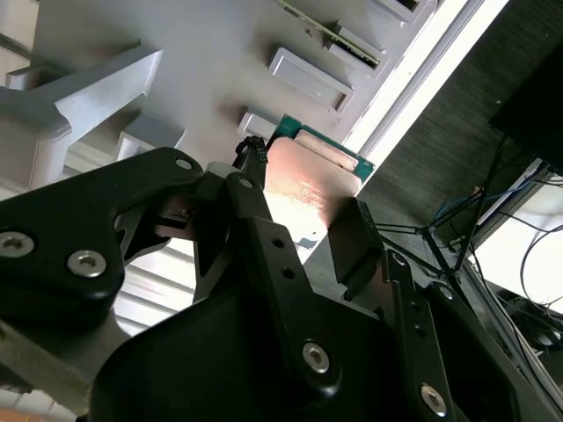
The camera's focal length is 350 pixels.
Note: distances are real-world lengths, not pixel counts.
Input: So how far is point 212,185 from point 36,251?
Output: Straight line: 5.7 cm.
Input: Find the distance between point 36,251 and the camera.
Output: Looks like 6.2 cm.
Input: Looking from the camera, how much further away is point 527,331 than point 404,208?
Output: By about 29.5 cm.
